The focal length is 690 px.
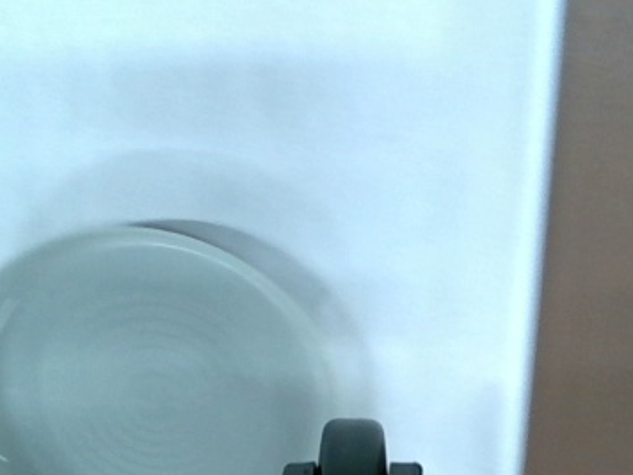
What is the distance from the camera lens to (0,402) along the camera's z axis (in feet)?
1.136

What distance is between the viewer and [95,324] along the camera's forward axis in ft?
1.093

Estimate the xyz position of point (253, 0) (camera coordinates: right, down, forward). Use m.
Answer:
(-0.025, -0.097, 0.289)

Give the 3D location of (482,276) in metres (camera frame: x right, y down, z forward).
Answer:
(0.076, 0.018, 0.308)

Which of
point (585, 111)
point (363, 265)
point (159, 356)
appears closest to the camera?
point (585, 111)

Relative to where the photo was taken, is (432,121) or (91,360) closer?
(432,121)

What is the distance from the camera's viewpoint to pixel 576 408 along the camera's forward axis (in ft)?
1.054

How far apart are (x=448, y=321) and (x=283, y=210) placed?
0.091 metres

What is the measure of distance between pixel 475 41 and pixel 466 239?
0.280 feet

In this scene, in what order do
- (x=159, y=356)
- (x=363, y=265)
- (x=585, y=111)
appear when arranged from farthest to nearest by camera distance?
(x=159, y=356) → (x=363, y=265) → (x=585, y=111)

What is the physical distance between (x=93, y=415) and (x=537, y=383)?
0.216 metres

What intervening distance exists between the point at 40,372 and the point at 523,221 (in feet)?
0.781

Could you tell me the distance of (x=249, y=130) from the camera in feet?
0.997

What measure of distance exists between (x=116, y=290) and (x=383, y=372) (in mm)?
129

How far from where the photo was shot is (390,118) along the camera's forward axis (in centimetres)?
29.5

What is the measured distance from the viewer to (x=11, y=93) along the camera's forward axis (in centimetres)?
31.3

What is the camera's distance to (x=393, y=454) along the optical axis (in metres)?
0.338

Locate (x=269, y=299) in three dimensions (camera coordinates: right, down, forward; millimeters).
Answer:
(-21, 28, 318)

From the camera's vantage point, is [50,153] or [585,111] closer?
[585,111]

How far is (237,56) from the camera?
0.296 metres

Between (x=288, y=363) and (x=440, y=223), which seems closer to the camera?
(x=440, y=223)

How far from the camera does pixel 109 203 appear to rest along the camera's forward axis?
1.053 ft

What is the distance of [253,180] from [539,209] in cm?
12.7
